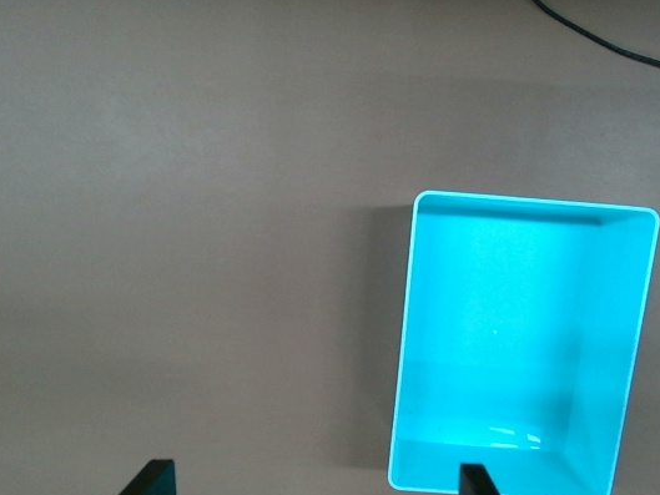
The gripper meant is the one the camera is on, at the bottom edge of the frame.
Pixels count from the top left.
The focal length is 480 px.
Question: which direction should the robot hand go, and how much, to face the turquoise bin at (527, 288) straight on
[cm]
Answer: 21.3 centimetres right, 2.3 centimetres up

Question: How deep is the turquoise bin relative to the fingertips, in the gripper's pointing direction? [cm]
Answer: 39.2 centimetres

